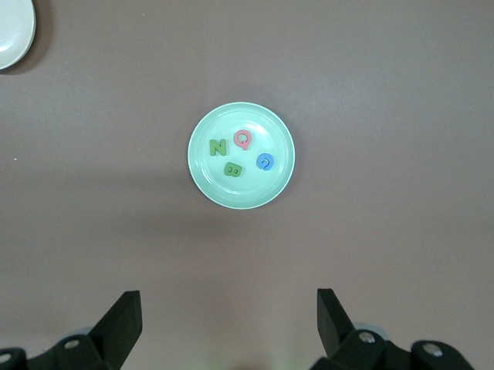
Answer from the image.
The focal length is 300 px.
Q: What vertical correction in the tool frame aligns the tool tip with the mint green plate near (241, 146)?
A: 88 mm up
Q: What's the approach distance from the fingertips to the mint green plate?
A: 419 mm
